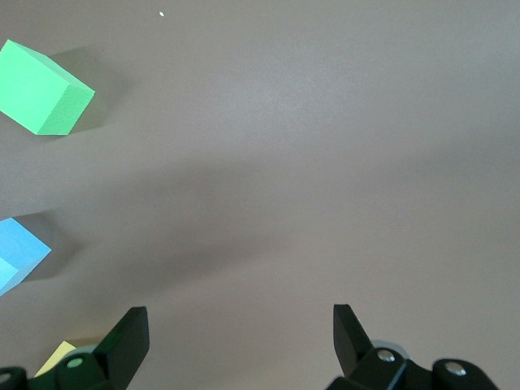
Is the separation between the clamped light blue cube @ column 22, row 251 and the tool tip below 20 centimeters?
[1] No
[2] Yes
[1]
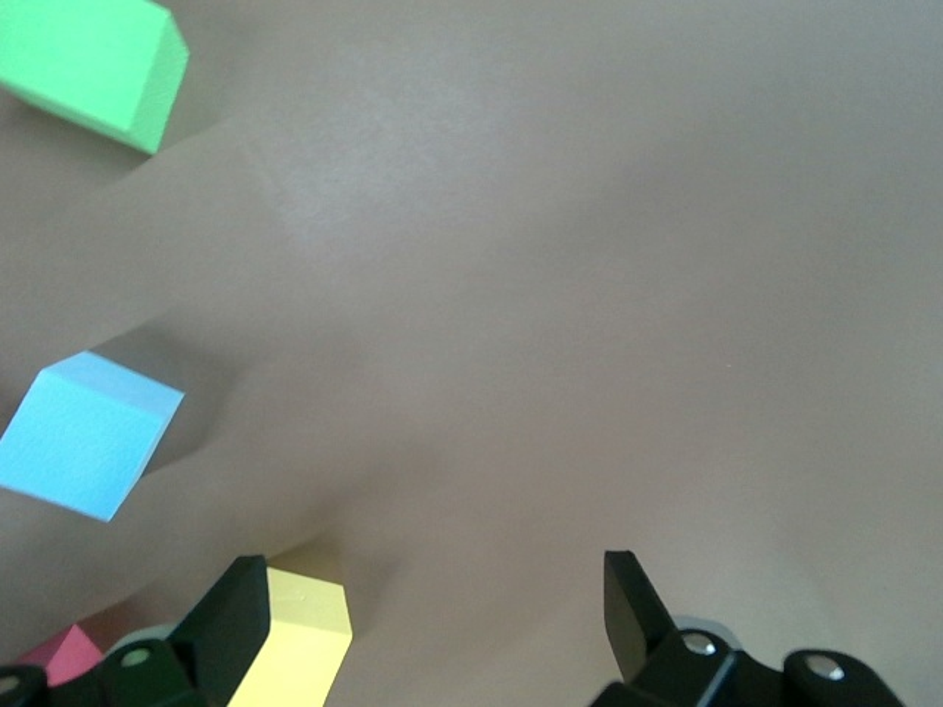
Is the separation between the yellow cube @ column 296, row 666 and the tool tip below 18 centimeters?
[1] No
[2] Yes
[1]
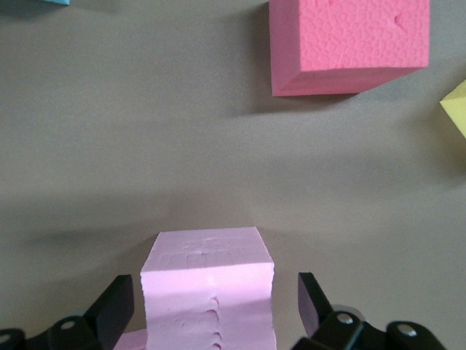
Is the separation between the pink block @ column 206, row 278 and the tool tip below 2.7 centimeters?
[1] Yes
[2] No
[2]
